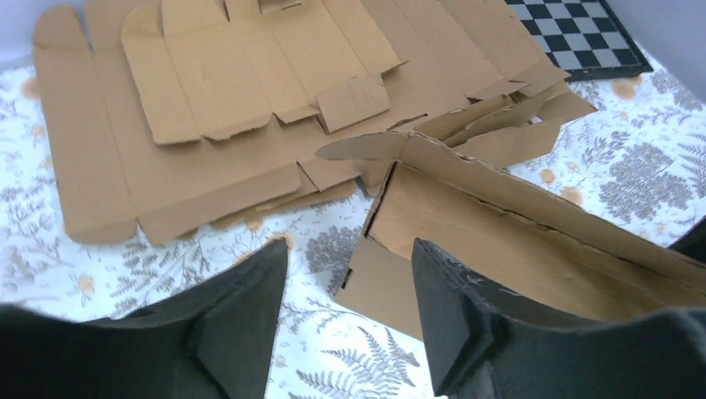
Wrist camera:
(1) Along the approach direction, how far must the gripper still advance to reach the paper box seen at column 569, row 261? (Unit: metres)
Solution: Roughly 0.028 meters
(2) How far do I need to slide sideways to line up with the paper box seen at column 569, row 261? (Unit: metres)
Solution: Right 0.130 meters
